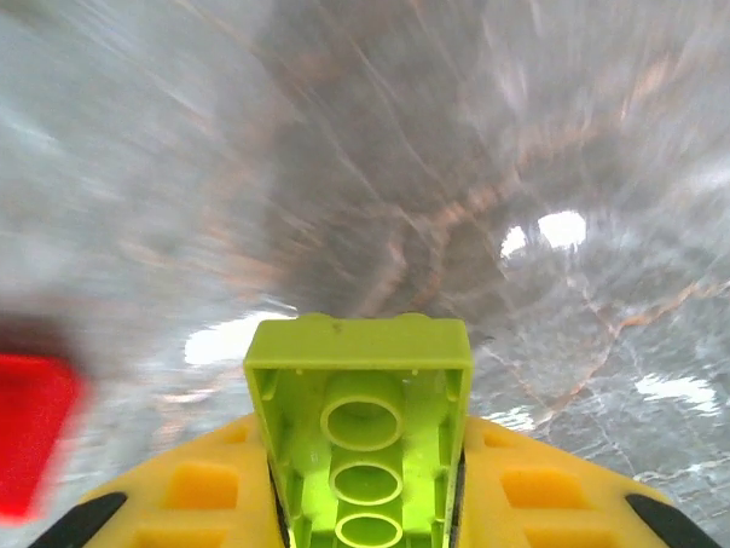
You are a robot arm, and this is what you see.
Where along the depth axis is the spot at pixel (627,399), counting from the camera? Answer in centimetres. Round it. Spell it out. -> Twelve centimetres
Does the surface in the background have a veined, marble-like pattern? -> Yes, the grey surface has veins running through it like marble.
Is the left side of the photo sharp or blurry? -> The left side is blurry.
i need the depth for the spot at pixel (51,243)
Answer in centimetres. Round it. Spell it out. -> Ten centimetres
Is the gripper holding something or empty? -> Holding something.
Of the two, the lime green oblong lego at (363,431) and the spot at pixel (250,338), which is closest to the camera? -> The lime green oblong lego at (363,431)
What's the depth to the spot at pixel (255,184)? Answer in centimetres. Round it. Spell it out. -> Nine centimetres
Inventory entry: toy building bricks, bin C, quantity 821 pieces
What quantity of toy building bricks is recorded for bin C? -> 821 pieces
